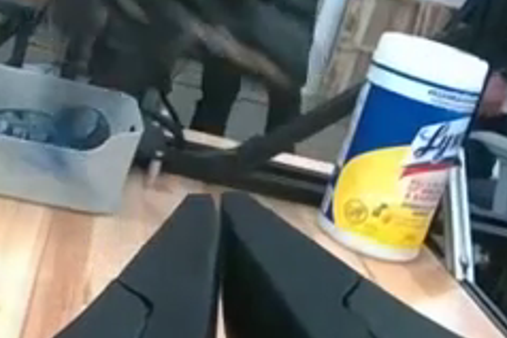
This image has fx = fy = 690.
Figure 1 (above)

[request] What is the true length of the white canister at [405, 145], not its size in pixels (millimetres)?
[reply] 220 mm.
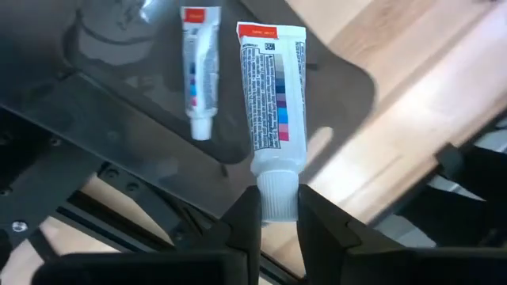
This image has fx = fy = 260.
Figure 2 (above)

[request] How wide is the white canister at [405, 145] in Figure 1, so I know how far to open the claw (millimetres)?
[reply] 108 mm.
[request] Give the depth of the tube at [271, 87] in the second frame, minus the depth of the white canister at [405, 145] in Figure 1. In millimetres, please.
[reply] -536 mm.
